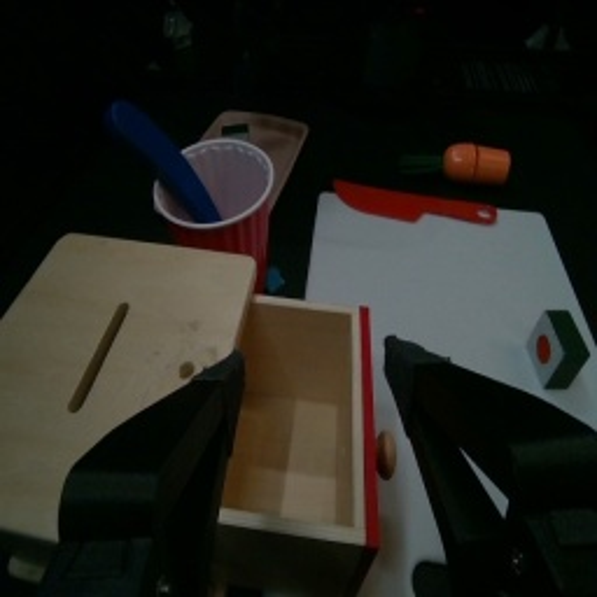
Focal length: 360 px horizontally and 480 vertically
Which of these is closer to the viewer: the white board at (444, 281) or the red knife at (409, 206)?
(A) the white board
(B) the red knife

(A)

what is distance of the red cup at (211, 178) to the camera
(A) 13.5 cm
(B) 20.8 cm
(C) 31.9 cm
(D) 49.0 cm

(C)

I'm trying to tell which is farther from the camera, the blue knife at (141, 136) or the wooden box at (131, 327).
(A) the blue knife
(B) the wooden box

(A)

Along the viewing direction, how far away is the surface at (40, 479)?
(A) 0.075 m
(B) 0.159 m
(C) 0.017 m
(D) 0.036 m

(B)

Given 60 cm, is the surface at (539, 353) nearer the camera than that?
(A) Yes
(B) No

(A)

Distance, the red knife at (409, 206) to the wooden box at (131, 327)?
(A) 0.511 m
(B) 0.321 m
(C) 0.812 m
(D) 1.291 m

(B)

